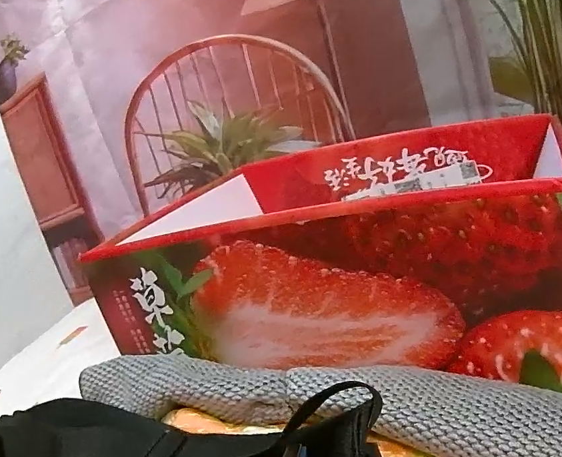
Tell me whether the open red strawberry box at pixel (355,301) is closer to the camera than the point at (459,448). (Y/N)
N
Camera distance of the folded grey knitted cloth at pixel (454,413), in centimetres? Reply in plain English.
The distance between the lens and the folded grey knitted cloth at pixel (454,413) is 18.3 cm.
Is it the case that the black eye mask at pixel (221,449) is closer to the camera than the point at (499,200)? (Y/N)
Y
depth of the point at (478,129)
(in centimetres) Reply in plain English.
The point at (478,129) sits 39.1 cm from the camera.
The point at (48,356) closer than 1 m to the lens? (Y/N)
Y
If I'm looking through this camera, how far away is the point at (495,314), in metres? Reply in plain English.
The camera sees the point at (495,314) at a depth of 0.206 m.
